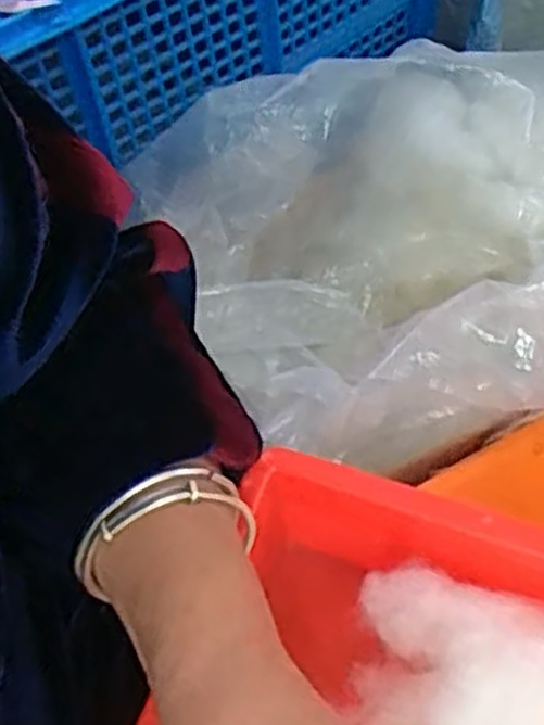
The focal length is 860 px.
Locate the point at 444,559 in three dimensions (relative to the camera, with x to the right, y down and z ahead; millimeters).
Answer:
(79, 88, 399)

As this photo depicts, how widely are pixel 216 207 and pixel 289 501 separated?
0.910 feet

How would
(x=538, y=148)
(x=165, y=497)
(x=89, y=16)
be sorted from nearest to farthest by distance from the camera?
(x=165, y=497) → (x=89, y=16) → (x=538, y=148)

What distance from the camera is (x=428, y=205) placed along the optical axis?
70.4cm

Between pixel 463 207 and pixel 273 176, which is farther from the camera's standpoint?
pixel 463 207

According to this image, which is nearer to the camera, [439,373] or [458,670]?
[458,670]

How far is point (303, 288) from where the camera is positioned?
2.012 feet

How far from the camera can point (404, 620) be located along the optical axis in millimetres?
376

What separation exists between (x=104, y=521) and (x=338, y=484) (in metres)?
0.109

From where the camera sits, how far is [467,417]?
0.606 meters

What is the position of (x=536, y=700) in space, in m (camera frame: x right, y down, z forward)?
(0.105, 0.132, 0.350)

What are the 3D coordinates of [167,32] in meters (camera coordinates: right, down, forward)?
(-0.076, -0.239, 0.602)

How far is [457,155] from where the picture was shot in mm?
673

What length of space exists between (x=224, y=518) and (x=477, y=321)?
323 millimetres

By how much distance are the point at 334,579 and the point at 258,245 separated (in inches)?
12.76

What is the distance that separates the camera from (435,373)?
0.564 m

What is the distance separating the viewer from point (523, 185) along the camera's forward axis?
2.212 feet

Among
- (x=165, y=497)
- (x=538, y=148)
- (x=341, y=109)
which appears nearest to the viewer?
(x=165, y=497)

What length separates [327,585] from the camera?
0.462 m

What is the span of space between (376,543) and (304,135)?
0.302 meters

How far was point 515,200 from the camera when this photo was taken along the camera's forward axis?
0.678 m

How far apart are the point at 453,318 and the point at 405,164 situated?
6.67 inches

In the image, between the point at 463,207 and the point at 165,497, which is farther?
the point at 463,207
